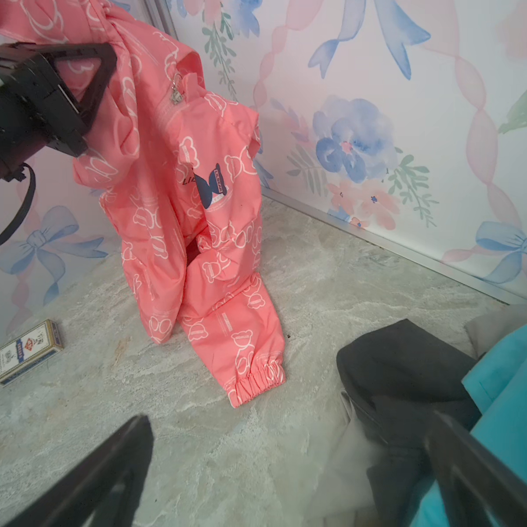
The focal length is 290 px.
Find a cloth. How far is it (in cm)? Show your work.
Location: (167, 156)
Endpoints: (101, 205), (257, 122)
Apparent size = sqrt((257 - 101)^2 + (205 - 122)^2) = 177 px
Actual size: about 21.1 cm
Depth = focal length * actual size / apparent size = 290 * 21.1 / 177 = 34.6 cm
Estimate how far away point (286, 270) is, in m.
0.53
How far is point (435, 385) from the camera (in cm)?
32.3
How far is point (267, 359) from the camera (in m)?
0.41
